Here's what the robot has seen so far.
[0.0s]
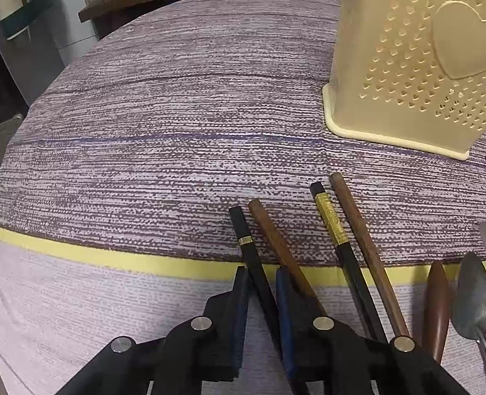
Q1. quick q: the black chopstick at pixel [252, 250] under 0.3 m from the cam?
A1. yep

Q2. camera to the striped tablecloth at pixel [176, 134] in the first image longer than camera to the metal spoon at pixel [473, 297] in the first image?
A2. yep

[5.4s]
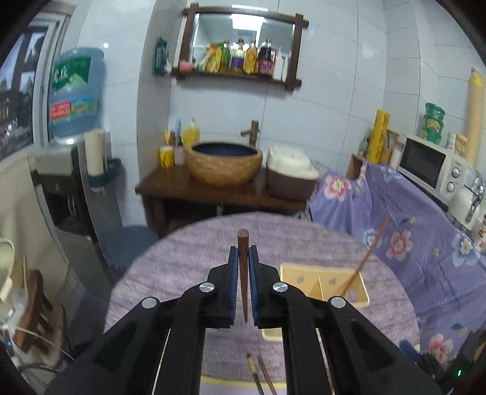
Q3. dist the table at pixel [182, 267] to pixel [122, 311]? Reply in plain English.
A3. The distance separating the table at pixel [182, 267] and pixel [122, 311] is roughly 0.18 m.

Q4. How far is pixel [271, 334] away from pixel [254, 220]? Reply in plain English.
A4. The actual distance between pixel [271, 334] and pixel [254, 220] is close to 0.40 m.

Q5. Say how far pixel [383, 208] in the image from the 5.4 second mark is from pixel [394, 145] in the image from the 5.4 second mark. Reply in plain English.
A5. The distance separating pixel [383, 208] in the image from the 5.4 second mark and pixel [394, 145] in the image from the 5.4 second mark is roughly 0.43 m.

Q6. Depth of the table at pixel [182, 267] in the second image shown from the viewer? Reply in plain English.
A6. The table at pixel [182, 267] in the second image shown is at a depth of 0.41 m.

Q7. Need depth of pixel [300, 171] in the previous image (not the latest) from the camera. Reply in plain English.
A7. The camera's distance to pixel [300, 171] in the previous image (not the latest) comes out to 0.16 m.

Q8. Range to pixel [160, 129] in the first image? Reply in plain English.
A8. Pixel [160, 129] in the first image lies at roughly 0.18 m from the camera.

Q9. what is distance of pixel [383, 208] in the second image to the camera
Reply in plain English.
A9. Pixel [383, 208] in the second image sits 0.81 m from the camera.

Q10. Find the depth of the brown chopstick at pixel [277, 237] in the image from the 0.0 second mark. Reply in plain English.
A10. The z-distance from the camera to the brown chopstick at pixel [277, 237] in the image from the 0.0 second mark is 0.13 m.

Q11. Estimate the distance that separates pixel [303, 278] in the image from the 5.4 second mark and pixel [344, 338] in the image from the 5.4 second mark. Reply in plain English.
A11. The real-world distance between pixel [303, 278] in the image from the 5.4 second mark and pixel [344, 338] in the image from the 5.4 second mark is approximately 0.25 m.

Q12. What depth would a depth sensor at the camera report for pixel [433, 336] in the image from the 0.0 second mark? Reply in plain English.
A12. Looking through the camera, pixel [433, 336] in the image from the 0.0 second mark is about 0.09 m away.

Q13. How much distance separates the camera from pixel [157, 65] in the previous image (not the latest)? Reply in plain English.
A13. The camera is separated from pixel [157, 65] in the previous image (not the latest) by 0.23 m.

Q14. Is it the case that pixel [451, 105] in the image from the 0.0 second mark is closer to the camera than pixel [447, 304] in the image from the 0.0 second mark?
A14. nope

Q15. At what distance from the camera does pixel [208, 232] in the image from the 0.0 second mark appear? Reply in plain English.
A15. The image puts pixel [208, 232] in the image from the 0.0 second mark at a depth of 0.14 m.

